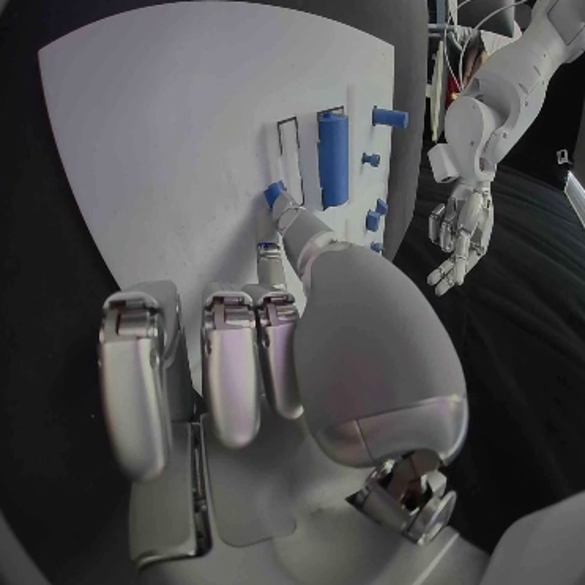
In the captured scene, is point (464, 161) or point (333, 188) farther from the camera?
point (464, 161)

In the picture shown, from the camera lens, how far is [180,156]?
0.104 m

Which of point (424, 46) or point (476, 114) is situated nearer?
point (476, 114)

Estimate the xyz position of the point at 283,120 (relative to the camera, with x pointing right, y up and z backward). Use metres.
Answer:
(-0.009, 0.105, -0.140)

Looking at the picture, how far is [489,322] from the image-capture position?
65.9 centimetres

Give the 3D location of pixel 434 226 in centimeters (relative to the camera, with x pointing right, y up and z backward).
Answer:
(24.8, 8.8, -31.1)

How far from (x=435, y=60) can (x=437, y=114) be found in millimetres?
328

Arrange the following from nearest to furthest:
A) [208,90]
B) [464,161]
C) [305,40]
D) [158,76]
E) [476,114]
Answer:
[158,76] < [208,90] < [305,40] < [476,114] < [464,161]

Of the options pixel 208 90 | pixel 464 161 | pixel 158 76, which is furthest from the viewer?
pixel 464 161

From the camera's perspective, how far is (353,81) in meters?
0.182

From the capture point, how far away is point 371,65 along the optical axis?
0.195 m

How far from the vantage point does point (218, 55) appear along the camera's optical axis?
92 millimetres

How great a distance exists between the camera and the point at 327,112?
0.551 ft

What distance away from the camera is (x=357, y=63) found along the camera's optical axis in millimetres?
175

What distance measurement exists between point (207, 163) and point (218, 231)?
0.124 ft

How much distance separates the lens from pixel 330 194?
0.191 m

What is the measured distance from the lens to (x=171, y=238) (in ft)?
0.385

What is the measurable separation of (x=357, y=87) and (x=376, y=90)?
0.058 m

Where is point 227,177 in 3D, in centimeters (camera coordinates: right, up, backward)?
(-4.4, 6.1, -13.0)

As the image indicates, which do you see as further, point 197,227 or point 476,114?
point 476,114

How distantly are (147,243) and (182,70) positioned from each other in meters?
0.082

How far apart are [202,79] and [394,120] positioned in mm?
222
